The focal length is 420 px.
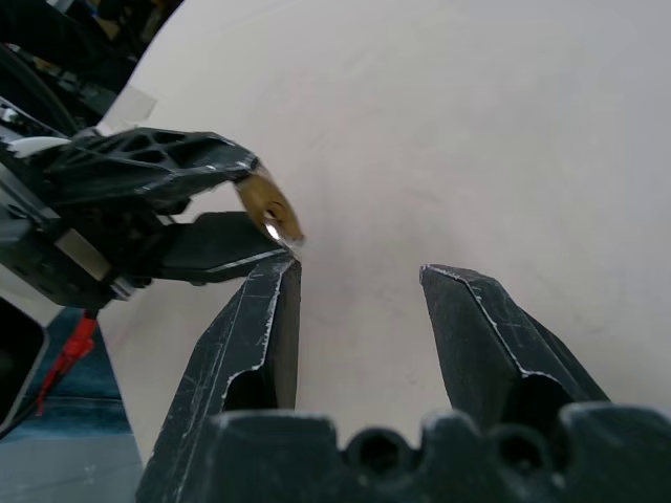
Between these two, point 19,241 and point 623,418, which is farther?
point 19,241

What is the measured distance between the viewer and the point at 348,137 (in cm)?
25.5

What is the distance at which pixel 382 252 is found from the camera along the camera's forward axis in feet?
0.668

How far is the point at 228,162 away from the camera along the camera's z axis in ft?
0.361

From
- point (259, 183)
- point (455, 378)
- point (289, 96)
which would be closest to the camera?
point (455, 378)

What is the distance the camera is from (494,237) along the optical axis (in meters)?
0.174

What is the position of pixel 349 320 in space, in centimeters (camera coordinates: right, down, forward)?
(0.9, 3.3, 19.7)

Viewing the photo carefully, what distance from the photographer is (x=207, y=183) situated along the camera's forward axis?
0.113 meters

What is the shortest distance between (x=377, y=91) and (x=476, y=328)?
216 millimetres

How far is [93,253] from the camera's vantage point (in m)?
0.139

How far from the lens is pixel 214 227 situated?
15.0cm

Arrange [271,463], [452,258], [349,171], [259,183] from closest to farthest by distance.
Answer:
[271,463] → [259,183] → [452,258] → [349,171]

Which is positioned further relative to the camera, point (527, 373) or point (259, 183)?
point (259, 183)

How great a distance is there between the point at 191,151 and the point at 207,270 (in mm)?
38

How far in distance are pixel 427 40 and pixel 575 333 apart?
0.192 metres

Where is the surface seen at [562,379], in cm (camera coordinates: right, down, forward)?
(3.4, 1.9, 6.1)

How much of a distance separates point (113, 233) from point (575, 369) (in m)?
0.143

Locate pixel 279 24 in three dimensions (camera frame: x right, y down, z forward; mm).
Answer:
(-47, -203, 371)

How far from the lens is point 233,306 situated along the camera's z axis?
75 millimetres

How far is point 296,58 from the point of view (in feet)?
1.078

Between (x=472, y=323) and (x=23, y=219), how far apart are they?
0.422 feet
